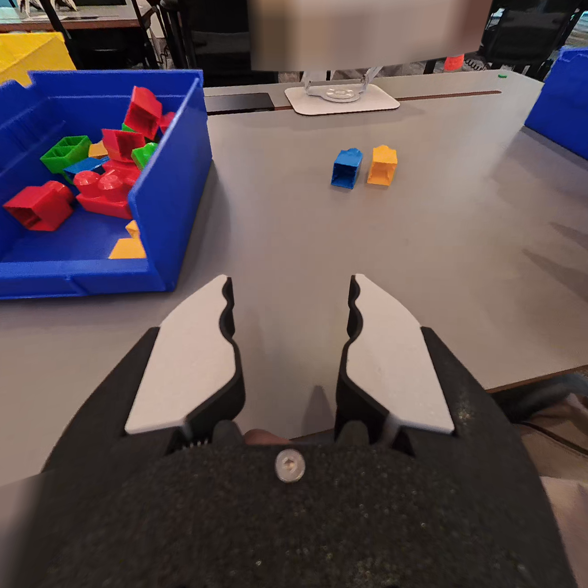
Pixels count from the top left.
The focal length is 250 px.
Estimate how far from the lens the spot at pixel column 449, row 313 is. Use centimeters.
22.2
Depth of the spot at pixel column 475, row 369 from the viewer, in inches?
7.6
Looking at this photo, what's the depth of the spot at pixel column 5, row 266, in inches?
7.3
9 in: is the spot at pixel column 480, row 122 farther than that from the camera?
yep
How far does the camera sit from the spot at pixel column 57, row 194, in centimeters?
27.9
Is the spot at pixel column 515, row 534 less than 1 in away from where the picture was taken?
nope
